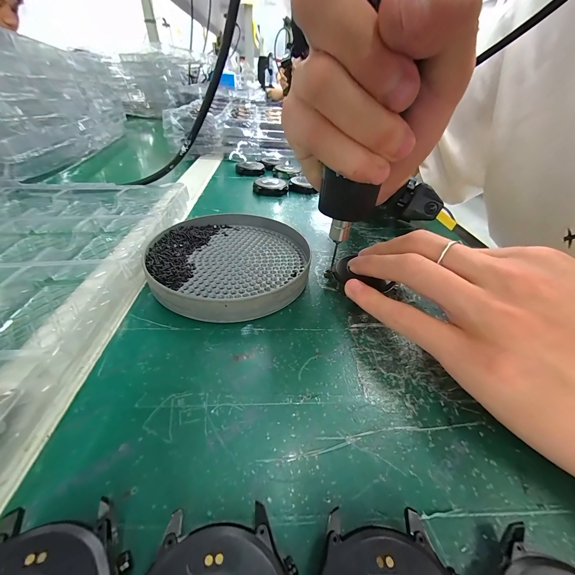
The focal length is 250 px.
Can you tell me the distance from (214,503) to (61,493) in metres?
0.052

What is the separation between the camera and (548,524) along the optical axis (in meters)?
0.087

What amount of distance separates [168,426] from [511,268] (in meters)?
0.160

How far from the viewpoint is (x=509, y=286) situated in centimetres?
10.5

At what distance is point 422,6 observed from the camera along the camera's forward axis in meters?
0.082

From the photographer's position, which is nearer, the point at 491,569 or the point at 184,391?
the point at 491,569

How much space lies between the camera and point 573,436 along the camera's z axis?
0.286ft

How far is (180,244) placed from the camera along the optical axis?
191 millimetres

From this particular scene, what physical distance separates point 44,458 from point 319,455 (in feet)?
0.335

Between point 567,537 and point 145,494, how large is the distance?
0.471ft

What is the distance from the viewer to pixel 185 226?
0.207 m

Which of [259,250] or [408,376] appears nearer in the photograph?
[408,376]

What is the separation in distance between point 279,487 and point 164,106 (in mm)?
1056

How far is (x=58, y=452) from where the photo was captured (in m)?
0.095

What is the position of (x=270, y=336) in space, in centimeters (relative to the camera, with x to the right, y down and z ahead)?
(-1.0, 2.8, 14.5)

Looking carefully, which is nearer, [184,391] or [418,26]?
[418,26]

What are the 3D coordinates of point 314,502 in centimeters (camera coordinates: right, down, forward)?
(1.0, 7.5, 8.8)

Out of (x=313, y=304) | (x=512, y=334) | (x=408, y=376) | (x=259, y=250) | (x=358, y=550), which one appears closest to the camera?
(x=358, y=550)

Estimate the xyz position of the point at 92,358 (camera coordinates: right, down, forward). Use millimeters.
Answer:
(-97, 35, 125)

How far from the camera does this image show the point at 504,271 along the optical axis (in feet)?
0.358

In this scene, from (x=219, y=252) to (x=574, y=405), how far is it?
0.198 m

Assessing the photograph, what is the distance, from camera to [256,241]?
8.34 inches

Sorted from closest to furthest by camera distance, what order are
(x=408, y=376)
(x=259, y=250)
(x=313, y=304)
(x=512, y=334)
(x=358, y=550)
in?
(x=358, y=550) → (x=512, y=334) → (x=408, y=376) → (x=313, y=304) → (x=259, y=250)
